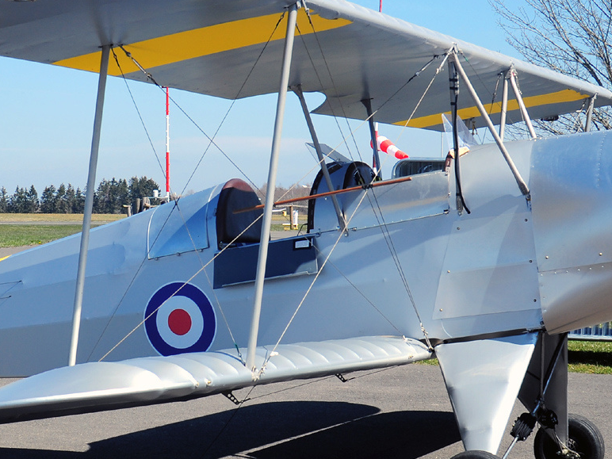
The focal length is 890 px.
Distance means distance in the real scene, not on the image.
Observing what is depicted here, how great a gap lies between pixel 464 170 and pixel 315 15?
1424 mm

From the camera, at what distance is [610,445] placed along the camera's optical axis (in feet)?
24.4

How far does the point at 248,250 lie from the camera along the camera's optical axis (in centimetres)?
614

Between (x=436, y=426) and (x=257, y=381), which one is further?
(x=436, y=426)

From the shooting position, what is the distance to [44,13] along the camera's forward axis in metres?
4.67

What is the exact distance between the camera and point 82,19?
489 centimetres

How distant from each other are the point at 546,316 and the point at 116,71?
10.6 feet

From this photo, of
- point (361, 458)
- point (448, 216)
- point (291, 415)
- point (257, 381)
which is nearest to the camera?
point (257, 381)

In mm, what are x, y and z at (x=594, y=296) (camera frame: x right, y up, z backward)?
(1755, -412, -5646)

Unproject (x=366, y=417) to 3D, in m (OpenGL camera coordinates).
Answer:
(0.58, -1.82, -8.64)

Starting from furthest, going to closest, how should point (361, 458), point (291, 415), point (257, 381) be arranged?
point (291, 415)
point (361, 458)
point (257, 381)

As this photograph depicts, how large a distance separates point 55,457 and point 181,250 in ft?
6.97

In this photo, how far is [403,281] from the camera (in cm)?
590

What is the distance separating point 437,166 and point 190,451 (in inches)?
124

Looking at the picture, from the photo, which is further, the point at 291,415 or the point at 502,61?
the point at 291,415

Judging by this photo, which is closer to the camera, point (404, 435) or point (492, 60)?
point (492, 60)

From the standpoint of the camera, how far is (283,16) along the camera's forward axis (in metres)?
5.28

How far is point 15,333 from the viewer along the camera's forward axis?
6.61 meters

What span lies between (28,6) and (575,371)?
8.79 m

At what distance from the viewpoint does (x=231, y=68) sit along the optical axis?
6.39 metres

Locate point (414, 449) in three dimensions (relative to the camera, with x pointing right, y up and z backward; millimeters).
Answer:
(877, -1803, -7332)

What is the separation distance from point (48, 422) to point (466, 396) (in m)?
4.52

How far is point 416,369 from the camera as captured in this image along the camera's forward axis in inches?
457
